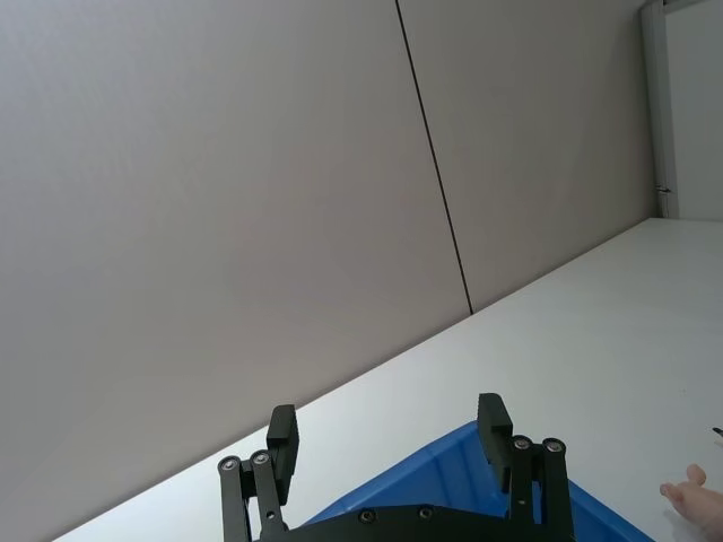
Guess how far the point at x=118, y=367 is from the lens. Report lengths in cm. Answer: 46.1
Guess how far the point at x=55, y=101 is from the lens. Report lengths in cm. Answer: 40.9
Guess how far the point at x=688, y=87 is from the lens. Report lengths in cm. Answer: 68.2
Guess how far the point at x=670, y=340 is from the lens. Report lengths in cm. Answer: 47.9
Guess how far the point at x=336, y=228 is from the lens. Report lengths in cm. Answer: 55.0
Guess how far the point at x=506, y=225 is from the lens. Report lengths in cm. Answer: 66.7
